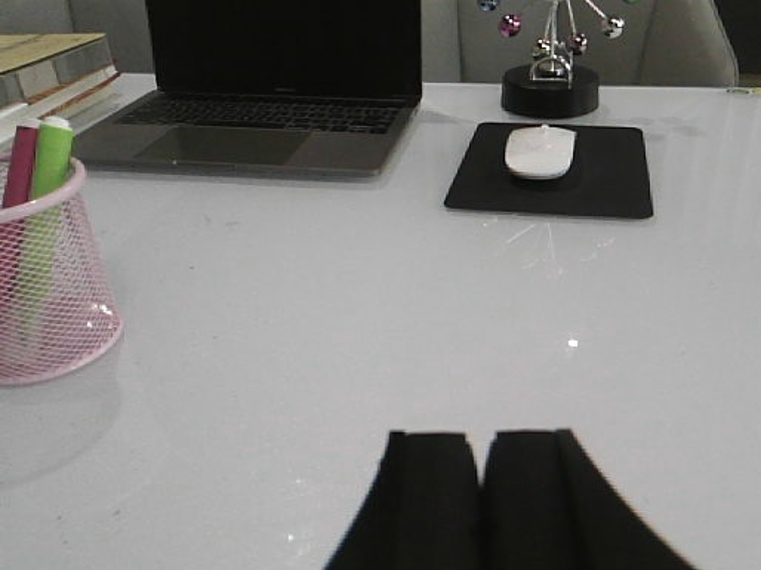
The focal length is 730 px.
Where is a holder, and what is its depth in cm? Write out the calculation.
Pixel: (52, 292)
Opposite edges: (61, 188), (61, 375)
Span in pixels = 375 − 188 = 187 px
Real span ≈ 10.4 cm
Distance from the camera = focal length × real span / span in pixels = 730 × 10.4 / 187 = 40.6 cm
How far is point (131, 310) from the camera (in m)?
0.454
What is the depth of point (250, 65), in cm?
80.4
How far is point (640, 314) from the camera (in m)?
0.447
